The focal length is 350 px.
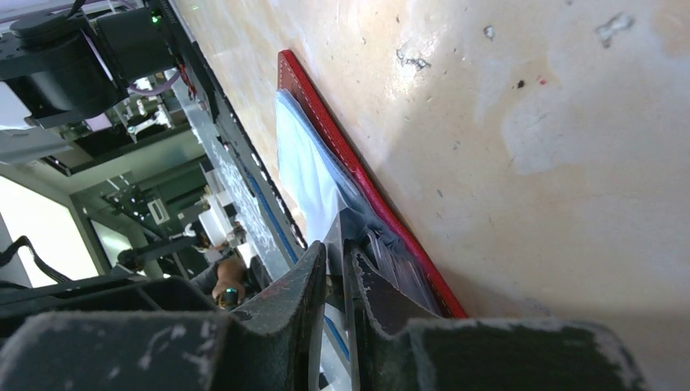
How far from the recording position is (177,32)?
0.351 meters

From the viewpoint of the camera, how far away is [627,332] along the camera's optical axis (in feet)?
0.203

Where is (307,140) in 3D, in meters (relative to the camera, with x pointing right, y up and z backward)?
(-0.015, 0.022, -0.134)

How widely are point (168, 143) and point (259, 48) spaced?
5195 millimetres

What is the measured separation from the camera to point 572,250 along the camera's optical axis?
0.211 ft

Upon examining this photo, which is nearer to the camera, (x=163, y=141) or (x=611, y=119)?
(x=611, y=119)

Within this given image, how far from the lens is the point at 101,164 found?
436.9 cm

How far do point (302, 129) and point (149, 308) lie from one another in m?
0.107

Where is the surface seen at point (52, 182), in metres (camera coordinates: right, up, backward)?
(-3.517, 0.191, -4.173)

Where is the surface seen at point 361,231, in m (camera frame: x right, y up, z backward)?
(0.006, -0.012, -0.127)

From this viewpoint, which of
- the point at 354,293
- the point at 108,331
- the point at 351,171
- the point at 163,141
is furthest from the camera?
the point at 163,141

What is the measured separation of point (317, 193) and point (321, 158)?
0.026 meters

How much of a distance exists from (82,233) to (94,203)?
485 millimetres

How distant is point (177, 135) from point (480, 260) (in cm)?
532.7

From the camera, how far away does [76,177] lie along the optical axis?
4.270 metres

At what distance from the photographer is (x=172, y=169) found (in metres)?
5.032

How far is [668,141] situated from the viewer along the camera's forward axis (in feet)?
0.144

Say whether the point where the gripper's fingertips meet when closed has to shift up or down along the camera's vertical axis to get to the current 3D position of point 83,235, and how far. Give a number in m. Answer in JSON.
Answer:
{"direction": "down", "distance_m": 0.439}

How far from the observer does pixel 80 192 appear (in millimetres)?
4455

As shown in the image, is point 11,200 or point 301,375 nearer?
point 301,375

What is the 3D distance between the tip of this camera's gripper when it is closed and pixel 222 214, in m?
0.962

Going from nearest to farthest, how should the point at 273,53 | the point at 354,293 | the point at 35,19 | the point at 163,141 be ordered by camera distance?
the point at 354,293 < the point at 273,53 < the point at 35,19 < the point at 163,141

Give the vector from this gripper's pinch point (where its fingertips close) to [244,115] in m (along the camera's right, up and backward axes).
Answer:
(-0.076, 0.086, -0.131)

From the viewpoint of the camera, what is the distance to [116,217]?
472.4 centimetres

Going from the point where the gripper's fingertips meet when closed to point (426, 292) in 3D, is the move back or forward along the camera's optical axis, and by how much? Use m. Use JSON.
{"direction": "back", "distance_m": 0.035}

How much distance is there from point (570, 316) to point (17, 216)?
15.534 ft
